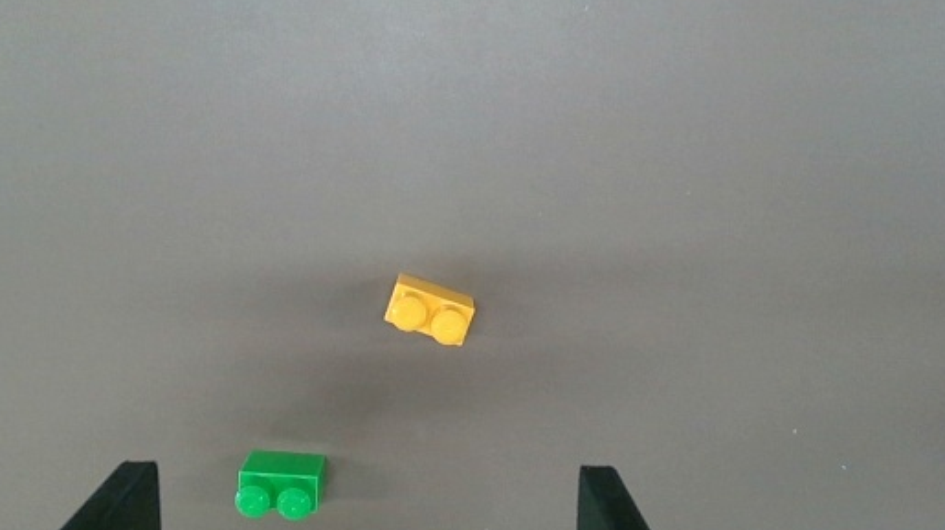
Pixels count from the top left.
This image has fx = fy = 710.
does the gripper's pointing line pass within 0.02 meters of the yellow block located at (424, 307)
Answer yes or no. No
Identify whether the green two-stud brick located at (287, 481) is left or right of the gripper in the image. left
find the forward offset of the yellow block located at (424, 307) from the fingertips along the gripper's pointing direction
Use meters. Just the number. 0.354
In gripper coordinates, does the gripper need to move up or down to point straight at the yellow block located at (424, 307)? down
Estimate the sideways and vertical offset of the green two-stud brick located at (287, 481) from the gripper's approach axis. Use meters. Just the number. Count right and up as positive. -0.090, -0.178
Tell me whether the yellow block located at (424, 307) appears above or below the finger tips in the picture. Above
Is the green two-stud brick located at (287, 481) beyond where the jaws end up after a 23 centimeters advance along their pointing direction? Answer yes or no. Yes
